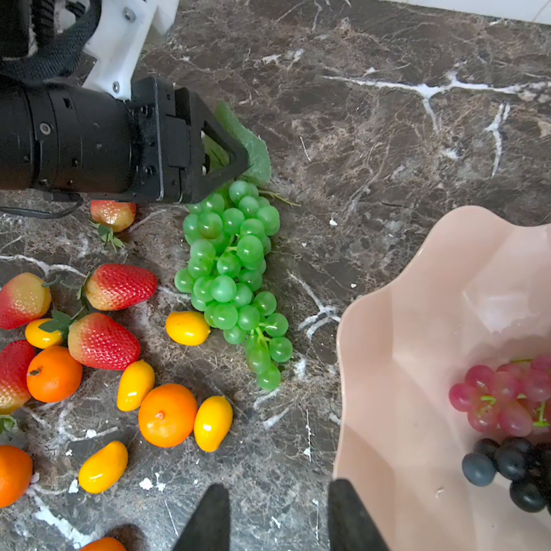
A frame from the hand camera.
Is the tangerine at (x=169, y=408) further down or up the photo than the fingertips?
Up.
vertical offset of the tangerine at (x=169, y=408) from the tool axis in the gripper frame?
9.1 cm down.
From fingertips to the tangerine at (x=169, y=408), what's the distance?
18.0 cm.
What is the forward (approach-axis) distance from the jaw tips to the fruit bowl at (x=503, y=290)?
15.5 cm.
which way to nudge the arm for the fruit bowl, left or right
Right.
